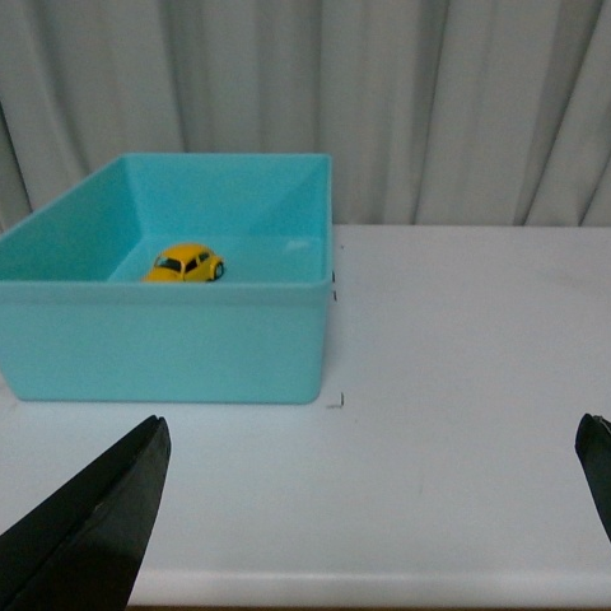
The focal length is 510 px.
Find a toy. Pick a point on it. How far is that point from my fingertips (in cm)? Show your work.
Where the fingertips would meet: at (364, 420), depth ≈ 10.2 cm
Toy: at (183, 261), depth ≈ 51.0 cm
Forward = object depth − fingertip depth = 51.0 − 10.2 = 40.8 cm
Right of the fingertips ≈ -14.6 cm
Down from the fingertips ≈ -7.3 cm
Distance = √(forward² + right² + down²) = √(40.8² + (-14.6)² + (-7.3)²) = 43.9 cm
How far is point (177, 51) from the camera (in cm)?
54.8
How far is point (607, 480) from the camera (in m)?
0.09
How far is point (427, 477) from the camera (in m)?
0.33
